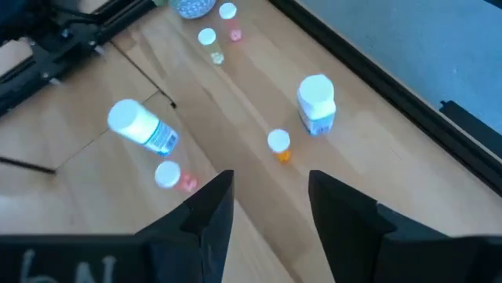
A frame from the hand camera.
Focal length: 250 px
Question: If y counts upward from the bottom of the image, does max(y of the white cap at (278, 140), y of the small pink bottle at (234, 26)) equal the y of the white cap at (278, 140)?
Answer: No.

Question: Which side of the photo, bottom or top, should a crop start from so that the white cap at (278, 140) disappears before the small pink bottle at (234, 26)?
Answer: Bottom.

